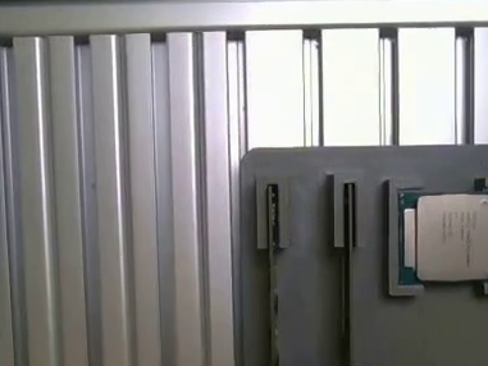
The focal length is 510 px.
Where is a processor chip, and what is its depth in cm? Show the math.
Pixel: (456, 248)
Edges: (455, 195), (455, 280)
Size in the image = 280 - 195 = 85 px
Actual size ≈ 4.2 cm
Depth = focal length · actual size / size in the image = 510 · 4.2 / 85 = 25.2 cm
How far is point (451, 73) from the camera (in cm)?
26.2
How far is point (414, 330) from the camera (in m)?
0.26
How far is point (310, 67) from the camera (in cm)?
26.4
